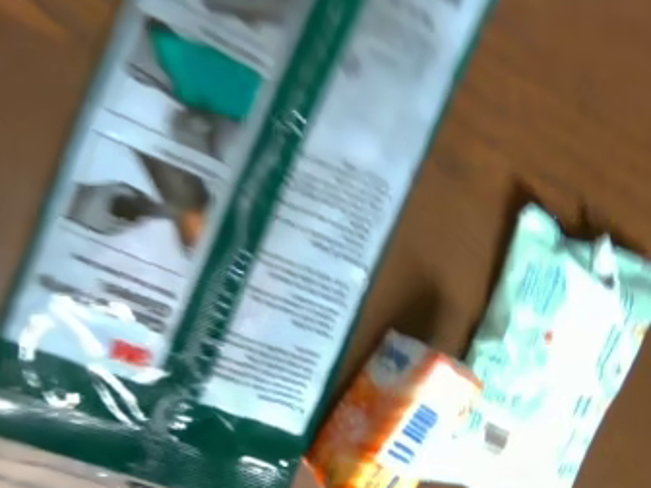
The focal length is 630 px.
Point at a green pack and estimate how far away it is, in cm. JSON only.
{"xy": [278, 74], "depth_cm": 25.1}
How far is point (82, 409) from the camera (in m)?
0.255
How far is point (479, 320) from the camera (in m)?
0.302
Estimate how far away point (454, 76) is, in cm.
27.3
